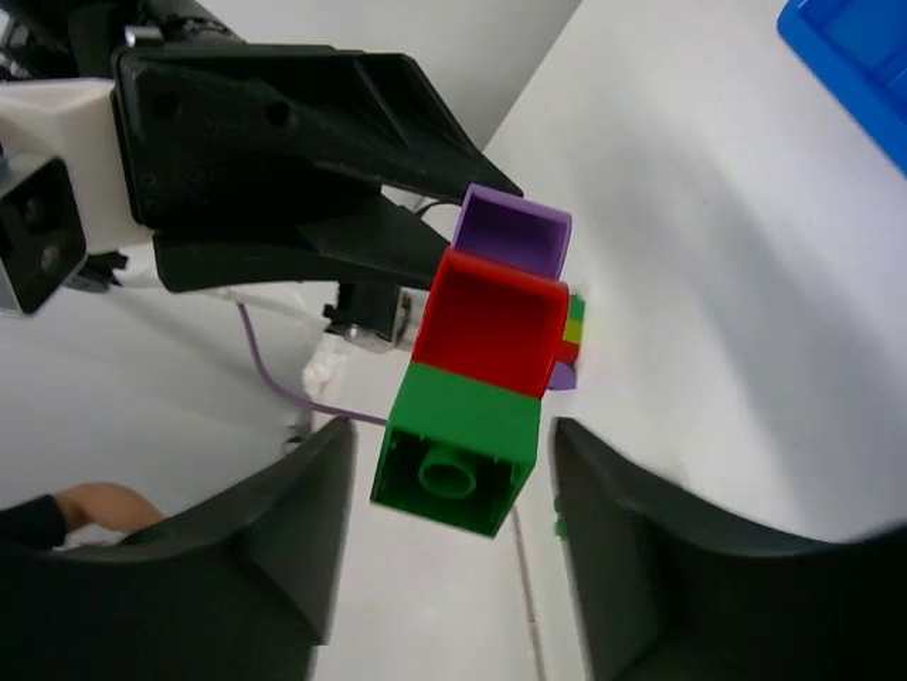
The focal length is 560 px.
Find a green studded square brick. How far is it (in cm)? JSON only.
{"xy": [461, 436], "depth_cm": 11.7}
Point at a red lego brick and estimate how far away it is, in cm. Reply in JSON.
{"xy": [492, 322], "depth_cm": 13.1}
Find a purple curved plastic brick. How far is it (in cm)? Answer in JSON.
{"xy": [517, 233], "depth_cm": 16.2}
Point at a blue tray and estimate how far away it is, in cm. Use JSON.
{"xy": [873, 50], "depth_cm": 27.5}
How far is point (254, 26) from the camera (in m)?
0.68
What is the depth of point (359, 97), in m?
0.20
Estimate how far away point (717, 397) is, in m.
0.34
